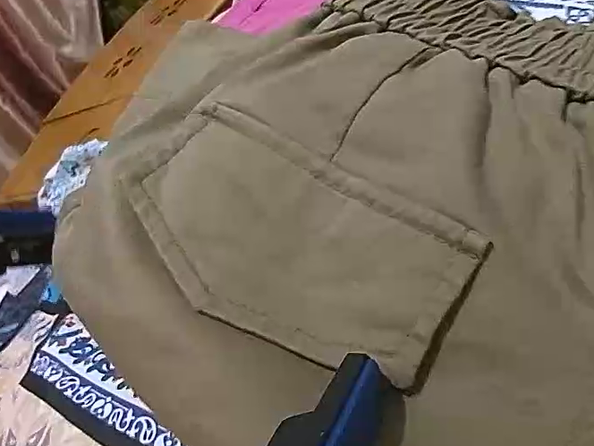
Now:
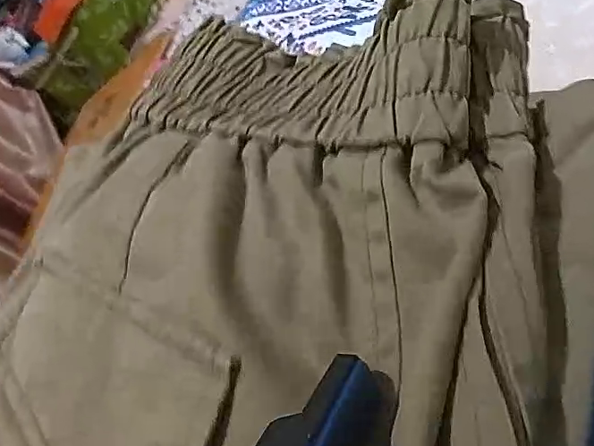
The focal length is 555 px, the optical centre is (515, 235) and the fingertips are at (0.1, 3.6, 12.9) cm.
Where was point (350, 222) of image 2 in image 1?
out of view
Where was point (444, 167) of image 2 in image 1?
out of view
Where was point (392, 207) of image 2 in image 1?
out of view
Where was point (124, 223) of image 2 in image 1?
[344, 101]
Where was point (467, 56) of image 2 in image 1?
out of view
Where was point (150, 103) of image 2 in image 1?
[365, 2]
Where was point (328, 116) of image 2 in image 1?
[575, 71]
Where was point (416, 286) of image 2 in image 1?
out of view
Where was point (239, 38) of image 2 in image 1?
out of view
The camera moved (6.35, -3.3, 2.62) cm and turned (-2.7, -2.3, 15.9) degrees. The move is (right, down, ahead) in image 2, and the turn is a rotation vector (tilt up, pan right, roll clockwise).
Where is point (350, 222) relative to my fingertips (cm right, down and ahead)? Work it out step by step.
In image 1: out of view, so can't triangulate
Depth ≈ 13.7 cm
Right of the camera = (x - centre x) * depth / focal length = (350 - 515) * 13.7 / 555 = -4.1 cm
Down from the camera = (y - centre y) * depth / focal length = (222 - 235) * 13.7 / 555 = -0.3 cm
From the fingertips = (right, down, depth) - fingertips = (-4.1, -0.3, 13.7) - (0.1, 3.6, 12.9) = (-4.2, -3.9, 0.8) cm
If I closed now, would that point be between the fingertips? no
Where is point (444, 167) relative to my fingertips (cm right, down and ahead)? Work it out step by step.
In image 1: out of view, so can't triangulate
Depth ≈ 13.5 cm
Right of the camera = (x - centre x) * depth / focal length = (444 - 515) * 13.5 / 555 = -1.7 cm
Down from the camera = (y - centre y) * depth / focal length = (167 - 235) * 13.5 / 555 = -1.7 cm
From the fingertips = (right, down, depth) - fingertips = (-1.7, -1.7, 13.5) - (0.1, 3.6, 12.9) = (-1.8, -5.3, 0.6) cm
If I closed now, would that point be between the fingertips? no
